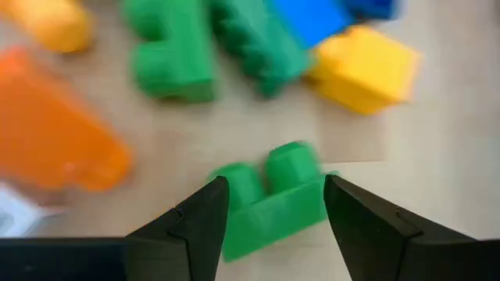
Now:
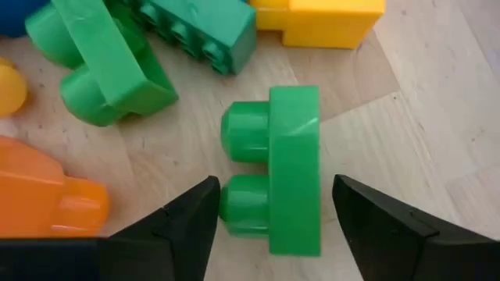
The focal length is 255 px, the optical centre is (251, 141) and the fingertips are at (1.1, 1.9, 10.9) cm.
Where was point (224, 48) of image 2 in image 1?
[279, 79]
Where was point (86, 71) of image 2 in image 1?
[161, 48]
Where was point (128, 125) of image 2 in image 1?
[169, 104]
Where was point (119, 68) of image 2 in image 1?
[196, 60]
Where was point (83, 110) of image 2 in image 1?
[143, 77]
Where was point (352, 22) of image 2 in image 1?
[373, 99]
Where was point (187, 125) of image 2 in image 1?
[216, 122]
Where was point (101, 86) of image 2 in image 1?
[175, 67]
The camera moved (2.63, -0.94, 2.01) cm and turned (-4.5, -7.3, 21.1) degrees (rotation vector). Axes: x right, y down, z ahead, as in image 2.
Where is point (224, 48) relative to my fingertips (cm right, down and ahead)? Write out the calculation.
Match in image 1: (279, 79)
Lens distortion: small
Without the rotation = (279, 79) rotated by (4.5, 7.3, -21.1) degrees = (284, 44)
Disparity in x = 284 - 224 = 60 px
Pixels from centre = 284 - 251 = 33 px
Depth = (focal length · move right - pixels from centre · move ahead) / disparity = (255 · 2.63 - 33 · 2.01) / 60 = (670.65 - 66.33) / 60 = 604.32 / 60 = 10.1 cm
Right of the camera = (x - centre x) · depth / focal length = (224 - 251) · 10.1 / 255 = -1.1 cm
Down from the camera = (y - centre y) · depth / focal length = (48 - 141) · 10.1 / 255 = -3.7 cm
Offset = (right, down, depth) - fingertips = (-1.1, -3.7, 10.1) - (1.1, 1.9, 10.9) = (-2.2, -5.6, -0.8) cm
Would the fingertips close on that exact spot? no
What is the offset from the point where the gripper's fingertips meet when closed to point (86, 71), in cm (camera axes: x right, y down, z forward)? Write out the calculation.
Match in image 1: (161, 48)
Lens distortion: small
Without the rotation = (161, 48) rotated by (4.5, 7.3, -21.1) degrees = (164, 62)
Disparity in x = 164 - 86 = 78 px
Pixels from centre = 164 - 251 = -87 px
Depth = (focal length · move right - pixels from centre · move ahead) / disparity = (255 · 2.63 - (-87) · 2.01) / 78 = (670.65 - (-174.87)) / 78 = 845.52 / 78 = 10.8 cm
Right of the camera = (x - centre x) · depth / focal length = (86 - 251) · 10.8 / 255 = -7.0 cm
Down from the camera = (y - centre y) · depth / focal length = (71 - 141) · 10.8 / 255 = -3.0 cm
Offset = (right, down, depth) - fingertips = (-7.0, -3.0, 10.8) - (1.1, 1.9, 10.9) = (-8.1, -4.9, -0.1) cm
Would the fingertips close on that exact spot? no
